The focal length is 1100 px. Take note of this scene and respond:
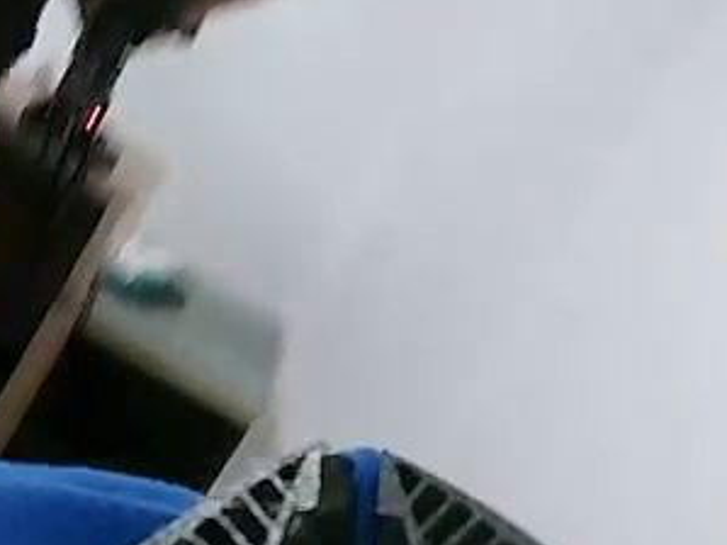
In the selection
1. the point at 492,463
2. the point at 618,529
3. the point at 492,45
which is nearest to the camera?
the point at 618,529

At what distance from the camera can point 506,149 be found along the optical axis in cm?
170.1

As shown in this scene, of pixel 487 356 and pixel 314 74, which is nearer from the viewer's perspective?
pixel 487 356

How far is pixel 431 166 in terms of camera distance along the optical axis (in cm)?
185.1

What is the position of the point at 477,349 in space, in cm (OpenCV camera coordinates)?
(14.9, 10.0, 142.6)

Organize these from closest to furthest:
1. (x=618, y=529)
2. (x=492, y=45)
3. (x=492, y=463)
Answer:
(x=618, y=529) → (x=492, y=463) → (x=492, y=45)

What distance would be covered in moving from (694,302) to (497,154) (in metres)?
0.71

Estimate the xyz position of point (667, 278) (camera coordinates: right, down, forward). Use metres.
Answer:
(0.312, 0.006, 1.120)

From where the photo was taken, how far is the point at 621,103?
143.0 centimetres

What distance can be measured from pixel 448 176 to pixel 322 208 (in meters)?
0.22

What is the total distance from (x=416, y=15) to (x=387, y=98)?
141 mm

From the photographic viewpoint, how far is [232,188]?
6.048ft

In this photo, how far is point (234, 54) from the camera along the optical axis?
5.898 ft

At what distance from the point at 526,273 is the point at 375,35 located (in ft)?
1.91

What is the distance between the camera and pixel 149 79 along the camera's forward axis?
5.878 ft

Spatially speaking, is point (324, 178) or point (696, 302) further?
point (324, 178)

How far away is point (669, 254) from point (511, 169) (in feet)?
1.74

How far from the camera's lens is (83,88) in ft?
3.07

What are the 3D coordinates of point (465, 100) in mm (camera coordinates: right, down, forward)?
(170, -285, 1831)

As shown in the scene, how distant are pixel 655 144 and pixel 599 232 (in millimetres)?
122

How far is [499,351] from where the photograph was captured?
4.480ft

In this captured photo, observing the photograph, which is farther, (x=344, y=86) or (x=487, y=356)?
(x=344, y=86)

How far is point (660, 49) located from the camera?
55.79 inches
